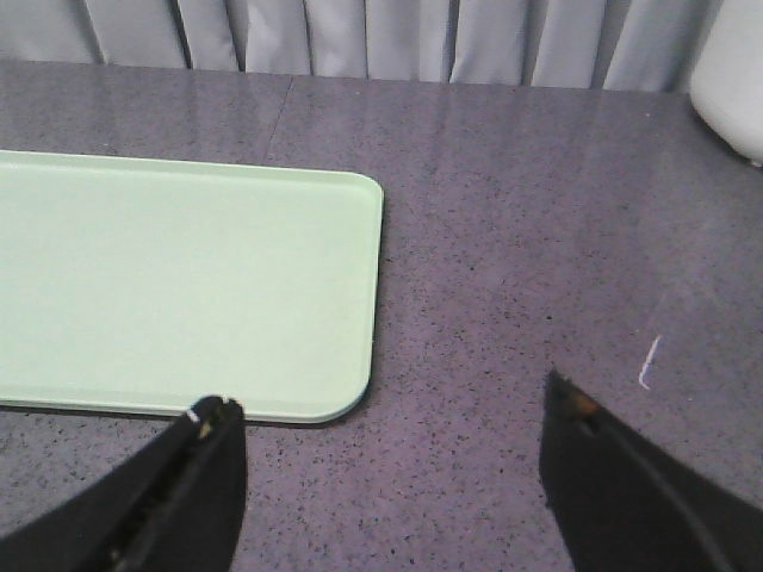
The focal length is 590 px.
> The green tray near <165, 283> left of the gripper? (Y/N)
Y
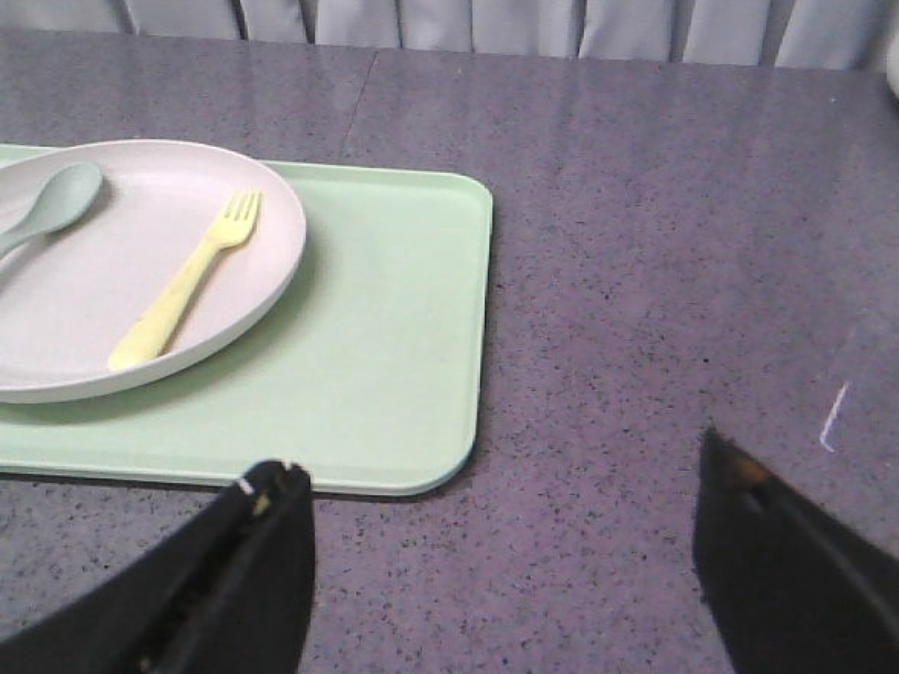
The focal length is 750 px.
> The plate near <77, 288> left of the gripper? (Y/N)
Y
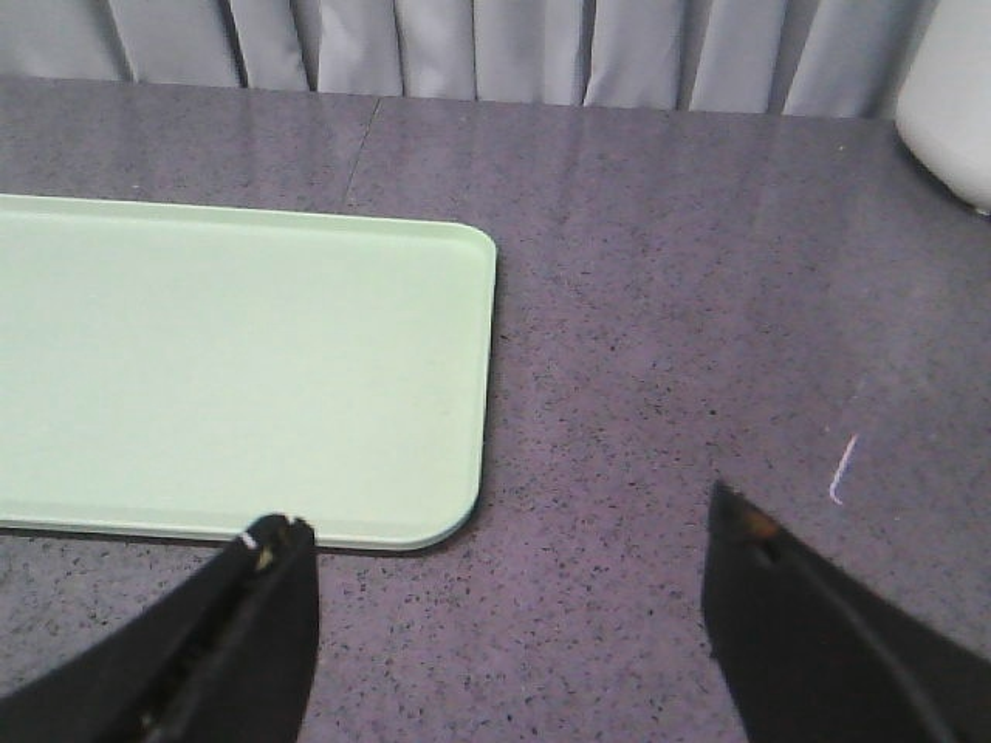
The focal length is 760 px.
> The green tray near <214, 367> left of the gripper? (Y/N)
Y
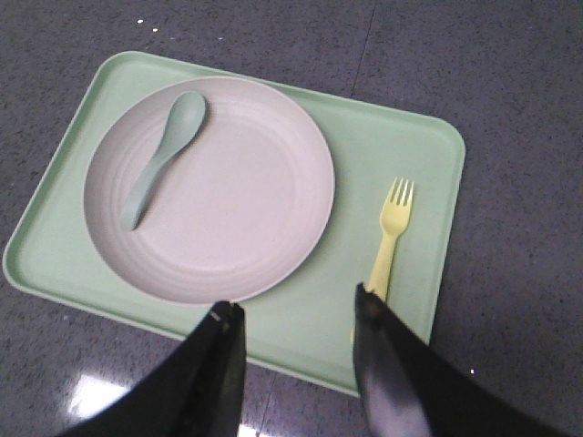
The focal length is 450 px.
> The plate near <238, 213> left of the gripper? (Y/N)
Y
